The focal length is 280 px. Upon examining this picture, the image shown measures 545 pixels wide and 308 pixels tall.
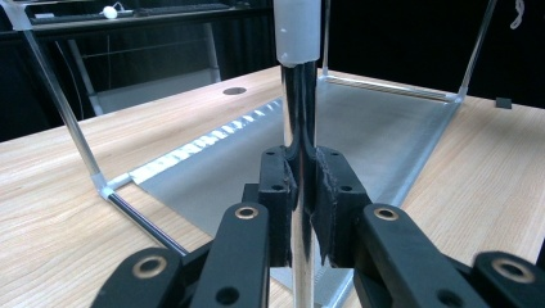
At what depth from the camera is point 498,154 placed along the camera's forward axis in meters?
0.330

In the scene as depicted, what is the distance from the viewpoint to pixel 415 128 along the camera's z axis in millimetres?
399

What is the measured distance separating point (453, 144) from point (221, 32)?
2037mm

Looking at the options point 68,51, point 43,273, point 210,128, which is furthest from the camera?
point 68,51

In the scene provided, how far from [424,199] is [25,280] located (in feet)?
1.141

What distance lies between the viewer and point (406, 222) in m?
0.068

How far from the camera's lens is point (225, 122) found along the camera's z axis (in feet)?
1.496

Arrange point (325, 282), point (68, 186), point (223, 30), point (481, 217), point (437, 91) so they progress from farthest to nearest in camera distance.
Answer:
point (223, 30) > point (437, 91) > point (68, 186) > point (481, 217) > point (325, 282)

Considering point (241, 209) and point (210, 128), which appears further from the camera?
point (210, 128)

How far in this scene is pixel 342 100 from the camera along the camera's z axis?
1.696ft

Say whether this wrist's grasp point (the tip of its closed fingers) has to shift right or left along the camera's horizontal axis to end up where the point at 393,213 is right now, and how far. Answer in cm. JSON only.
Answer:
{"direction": "right", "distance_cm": 2.2}

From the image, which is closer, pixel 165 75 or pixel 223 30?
pixel 165 75

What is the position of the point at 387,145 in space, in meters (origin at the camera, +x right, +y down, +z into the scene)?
(0.149, -0.012, 0.363)

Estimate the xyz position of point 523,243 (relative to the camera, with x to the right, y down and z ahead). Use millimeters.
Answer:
(198, 70, 219)

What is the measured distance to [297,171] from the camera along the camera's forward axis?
0.096 m

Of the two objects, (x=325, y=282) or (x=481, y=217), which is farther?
(x=481, y=217)

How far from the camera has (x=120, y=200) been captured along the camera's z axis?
0.291 metres

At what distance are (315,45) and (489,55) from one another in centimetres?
79.7

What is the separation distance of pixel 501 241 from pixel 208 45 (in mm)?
1850

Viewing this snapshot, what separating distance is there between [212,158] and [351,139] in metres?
0.188

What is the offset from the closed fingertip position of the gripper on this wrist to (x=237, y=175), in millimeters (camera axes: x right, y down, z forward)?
(-51, 16, 211)

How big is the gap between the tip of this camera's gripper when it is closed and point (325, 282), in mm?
123

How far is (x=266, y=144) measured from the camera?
384 millimetres

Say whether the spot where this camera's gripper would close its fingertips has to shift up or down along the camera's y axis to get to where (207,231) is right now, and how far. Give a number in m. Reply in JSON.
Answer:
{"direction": "down", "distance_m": 0.061}

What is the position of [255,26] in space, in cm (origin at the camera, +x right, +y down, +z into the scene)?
(-14.7, -105.7, 228.6)

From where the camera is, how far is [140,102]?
168.0cm

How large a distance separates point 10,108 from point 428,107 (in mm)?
1756
